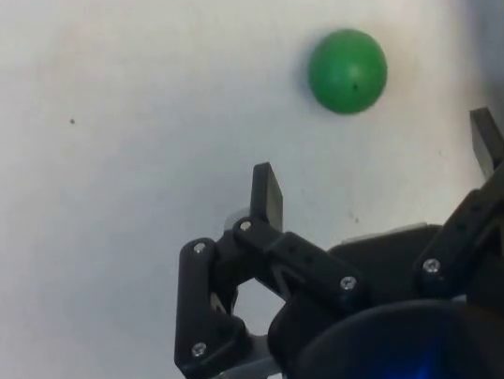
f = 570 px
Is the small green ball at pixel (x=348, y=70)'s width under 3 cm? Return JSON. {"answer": false}
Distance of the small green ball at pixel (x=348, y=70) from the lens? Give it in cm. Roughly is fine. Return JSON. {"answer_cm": 29}
